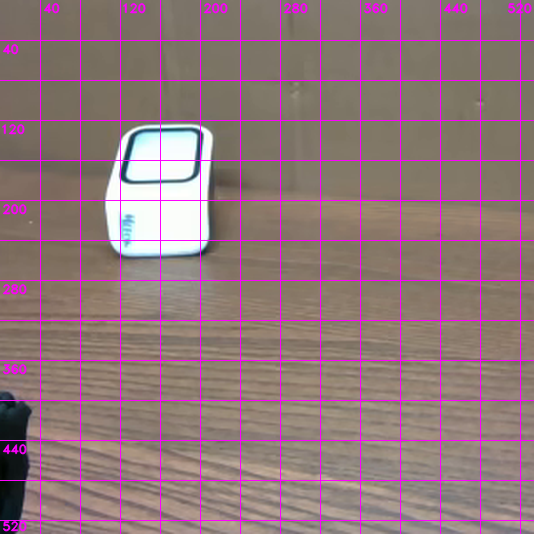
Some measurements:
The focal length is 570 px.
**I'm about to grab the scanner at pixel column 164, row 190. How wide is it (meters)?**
0.092 m.

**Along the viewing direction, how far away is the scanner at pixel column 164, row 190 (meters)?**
0.502 m.

